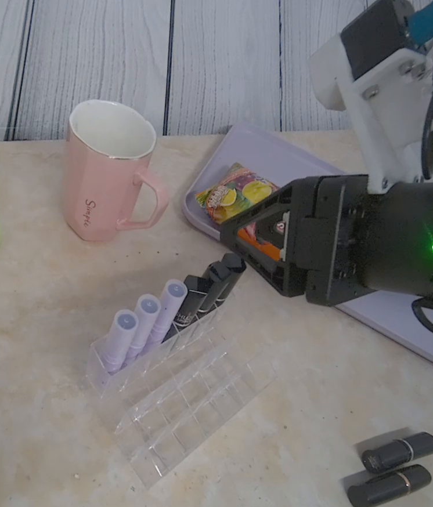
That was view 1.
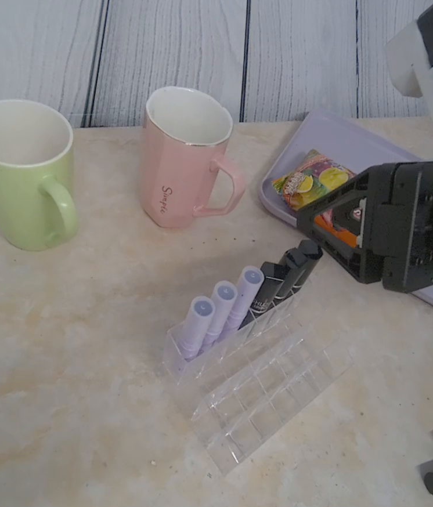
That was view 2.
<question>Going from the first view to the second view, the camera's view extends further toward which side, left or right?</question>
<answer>left</answer>
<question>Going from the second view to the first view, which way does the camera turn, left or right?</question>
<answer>right</answer>
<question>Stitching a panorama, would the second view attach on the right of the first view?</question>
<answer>no</answer>
